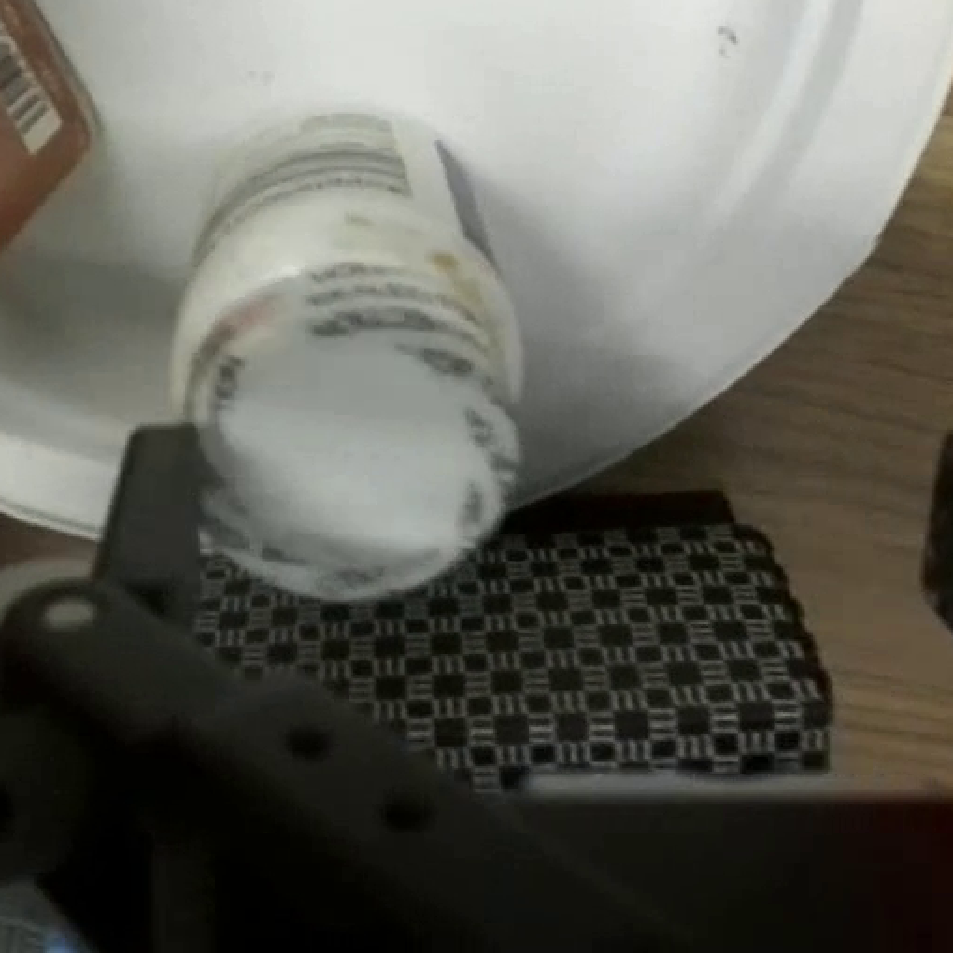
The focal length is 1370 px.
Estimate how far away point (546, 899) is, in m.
0.075
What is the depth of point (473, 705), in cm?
19.5
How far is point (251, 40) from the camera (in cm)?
22.6
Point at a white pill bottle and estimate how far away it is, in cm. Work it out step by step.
Pixel: (342, 333)
Edge pixels: (174, 399), (513, 314)
Size in pixels = sqrt((513 - 174)^2 + (399 - 314)^2) = 349 px
True size ≈ 4.0 cm
Distance from the camera = focal length * true size / size in pixels = 1370 * 4.0 / 349 = 15.7 cm
